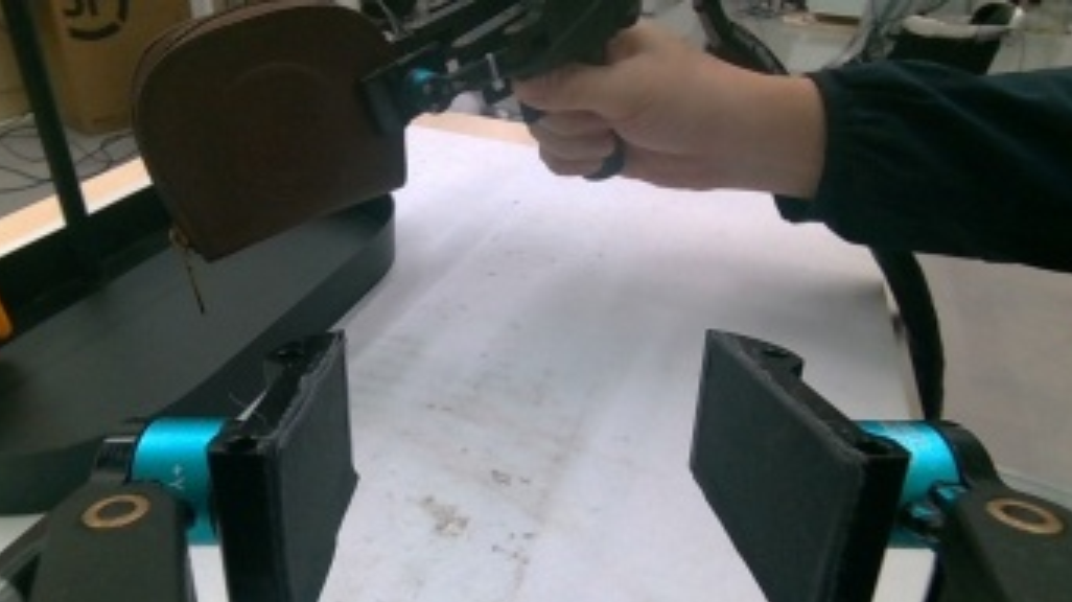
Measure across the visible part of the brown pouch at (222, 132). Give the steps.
Real span ≈ 8.9 cm
Opposite edges: (144, 163), (363, 77)
Span in the image = sqrt((363 - 144)^2 + (163 - 77)^2) = 235 px
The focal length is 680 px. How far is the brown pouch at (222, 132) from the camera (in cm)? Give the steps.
Distance = focal length * real span / span in the image = 680 * 8.9 / 235 = 25.8 cm
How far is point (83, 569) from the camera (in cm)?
6.1
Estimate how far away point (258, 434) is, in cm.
7.7
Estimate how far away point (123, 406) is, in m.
0.300
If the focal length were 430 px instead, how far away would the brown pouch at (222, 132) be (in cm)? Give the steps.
Distance = focal length * real span / span in the image = 430 * 8.9 / 235 = 16.3 cm
